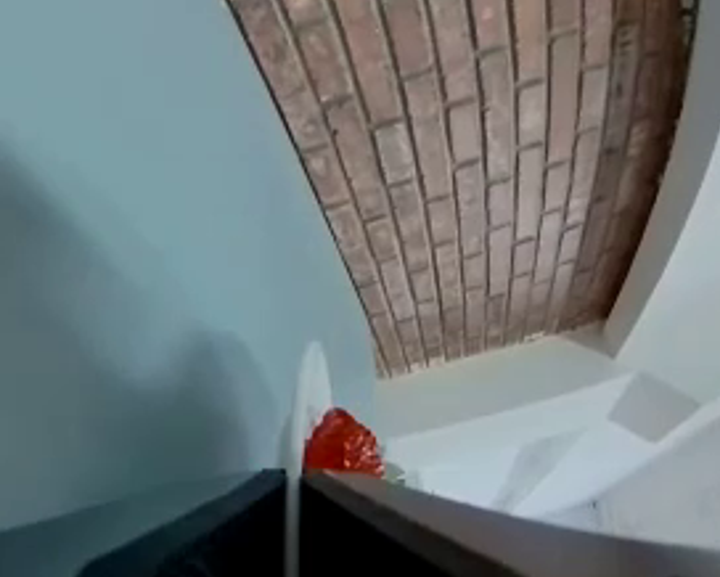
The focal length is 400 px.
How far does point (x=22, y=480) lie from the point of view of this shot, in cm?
7.1

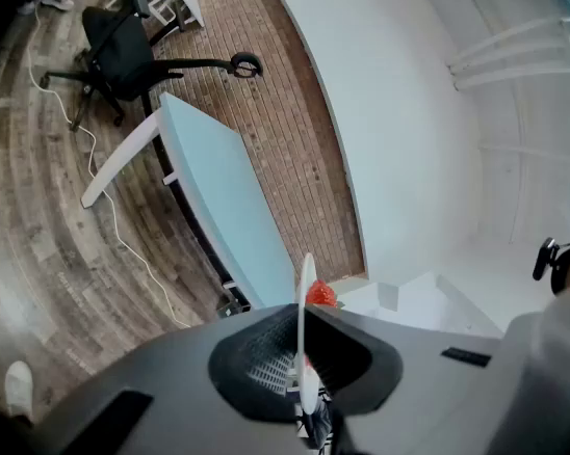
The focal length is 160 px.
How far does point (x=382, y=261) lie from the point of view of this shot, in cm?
126.5

